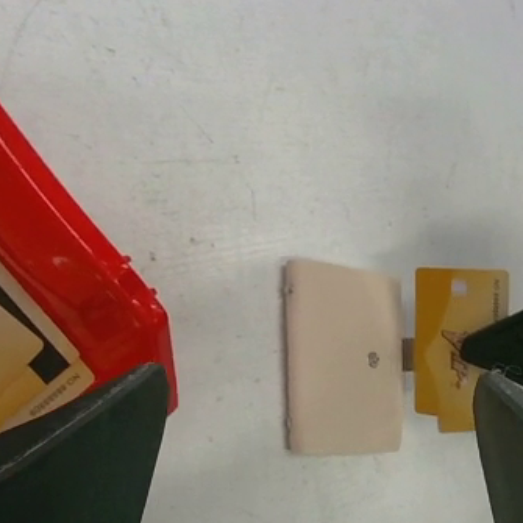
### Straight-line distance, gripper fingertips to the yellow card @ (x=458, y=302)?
roughly 198 millimetres

